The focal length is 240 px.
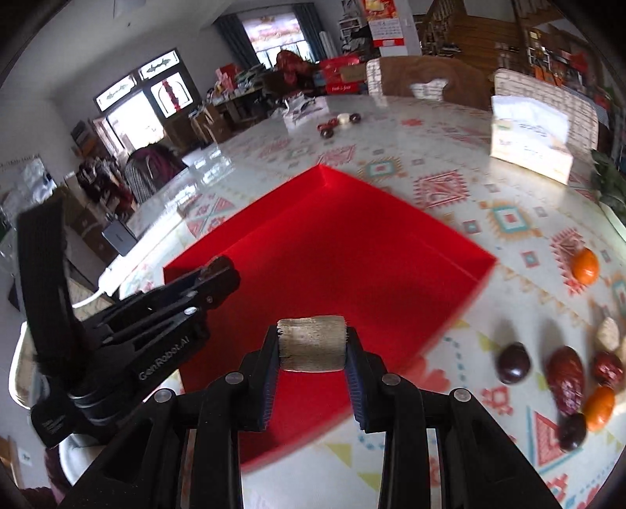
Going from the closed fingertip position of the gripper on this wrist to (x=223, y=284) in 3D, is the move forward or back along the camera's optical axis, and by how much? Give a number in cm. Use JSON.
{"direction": "forward", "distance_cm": 3.2}

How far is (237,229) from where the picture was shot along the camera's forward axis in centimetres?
27.5

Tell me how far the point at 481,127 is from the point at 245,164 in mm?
503

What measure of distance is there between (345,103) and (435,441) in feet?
2.589

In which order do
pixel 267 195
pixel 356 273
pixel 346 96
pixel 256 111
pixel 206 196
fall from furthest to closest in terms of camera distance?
pixel 256 111
pixel 346 96
pixel 206 196
pixel 267 195
pixel 356 273

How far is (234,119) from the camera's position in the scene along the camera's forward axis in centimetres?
357.5

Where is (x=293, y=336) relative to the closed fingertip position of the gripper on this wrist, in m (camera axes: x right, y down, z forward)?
(-0.009, -0.006, -0.021)

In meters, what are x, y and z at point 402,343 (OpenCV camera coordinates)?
(0.065, 0.051, 0.153)

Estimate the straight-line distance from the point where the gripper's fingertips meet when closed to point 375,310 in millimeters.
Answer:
68

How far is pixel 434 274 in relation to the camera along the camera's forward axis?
0.177 m

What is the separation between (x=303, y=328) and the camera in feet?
0.363

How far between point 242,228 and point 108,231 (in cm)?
25.8

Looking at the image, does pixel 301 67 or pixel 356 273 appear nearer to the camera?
pixel 356 273

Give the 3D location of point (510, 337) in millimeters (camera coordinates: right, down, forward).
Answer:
(148, 49, 125)

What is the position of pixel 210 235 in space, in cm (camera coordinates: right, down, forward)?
(-11.4, -4.0, 25.9)

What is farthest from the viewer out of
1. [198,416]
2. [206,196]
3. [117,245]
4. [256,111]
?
[256,111]

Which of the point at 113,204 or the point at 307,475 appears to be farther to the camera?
the point at 113,204

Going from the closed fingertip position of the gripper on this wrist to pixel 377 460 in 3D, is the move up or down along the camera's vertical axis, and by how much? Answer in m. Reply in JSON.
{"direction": "down", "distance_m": 0.081}

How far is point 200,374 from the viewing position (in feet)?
0.590

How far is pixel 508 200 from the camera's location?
0.199 meters

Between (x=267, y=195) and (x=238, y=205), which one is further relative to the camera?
(x=238, y=205)

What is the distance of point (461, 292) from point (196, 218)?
1.282ft

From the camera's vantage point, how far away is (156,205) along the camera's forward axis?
0.519m

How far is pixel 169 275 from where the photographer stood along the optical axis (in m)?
0.251

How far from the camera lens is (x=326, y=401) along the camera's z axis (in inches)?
5.64

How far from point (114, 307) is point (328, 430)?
0.177m

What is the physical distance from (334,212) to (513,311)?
0.675 feet
